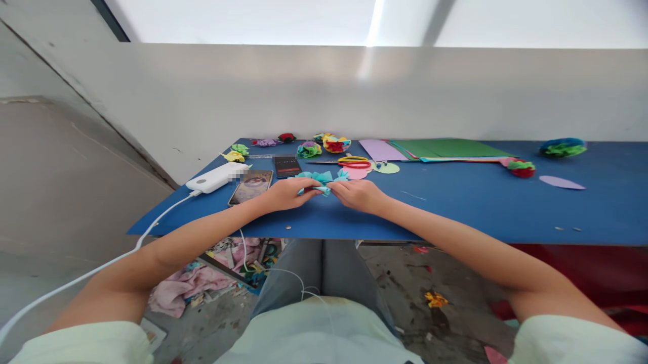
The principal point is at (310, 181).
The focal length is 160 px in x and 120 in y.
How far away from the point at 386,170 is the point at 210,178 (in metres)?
0.486

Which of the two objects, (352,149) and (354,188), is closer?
(354,188)

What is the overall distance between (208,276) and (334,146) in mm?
1133

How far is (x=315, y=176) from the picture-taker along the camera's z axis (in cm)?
41.5

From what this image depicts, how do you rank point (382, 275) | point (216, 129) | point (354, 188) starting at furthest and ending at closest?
point (382, 275) > point (216, 129) > point (354, 188)

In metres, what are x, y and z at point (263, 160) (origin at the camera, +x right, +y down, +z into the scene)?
(-0.162, -0.095, 0.546)

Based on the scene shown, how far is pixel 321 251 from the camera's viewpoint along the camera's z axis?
0.576 metres

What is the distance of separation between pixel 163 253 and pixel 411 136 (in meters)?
0.924

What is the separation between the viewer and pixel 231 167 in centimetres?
44.5

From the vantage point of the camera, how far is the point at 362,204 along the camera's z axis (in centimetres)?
28.3

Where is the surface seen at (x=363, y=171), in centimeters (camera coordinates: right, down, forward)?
(15.7, -4.0, 47.6)

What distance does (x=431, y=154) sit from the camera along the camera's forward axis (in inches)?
23.01

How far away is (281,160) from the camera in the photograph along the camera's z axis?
0.533 m

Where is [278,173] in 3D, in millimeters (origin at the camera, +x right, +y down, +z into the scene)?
(-91, -33, 456)

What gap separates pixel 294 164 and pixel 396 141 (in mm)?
509

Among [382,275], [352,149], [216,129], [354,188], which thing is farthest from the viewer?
[382,275]

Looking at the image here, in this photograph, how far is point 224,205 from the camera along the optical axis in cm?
34.0

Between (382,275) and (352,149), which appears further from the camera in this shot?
(382,275)

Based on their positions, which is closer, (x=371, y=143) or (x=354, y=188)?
(x=354, y=188)

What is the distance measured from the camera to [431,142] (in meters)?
0.697

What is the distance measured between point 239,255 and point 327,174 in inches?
35.69

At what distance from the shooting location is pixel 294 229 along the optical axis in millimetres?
294

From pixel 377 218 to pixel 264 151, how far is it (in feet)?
1.615
